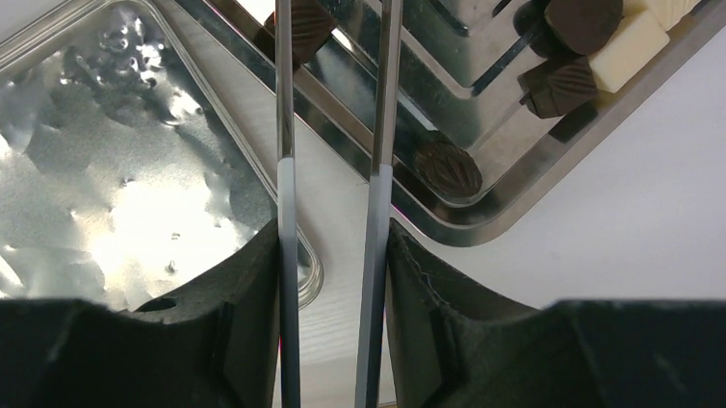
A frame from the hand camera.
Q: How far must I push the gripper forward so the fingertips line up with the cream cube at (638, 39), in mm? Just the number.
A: 95
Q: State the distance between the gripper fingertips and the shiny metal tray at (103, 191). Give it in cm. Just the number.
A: 13.3
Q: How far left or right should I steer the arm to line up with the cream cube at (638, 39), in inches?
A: right 5.8
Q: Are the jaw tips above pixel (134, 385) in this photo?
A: yes
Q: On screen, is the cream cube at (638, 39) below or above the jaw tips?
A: above
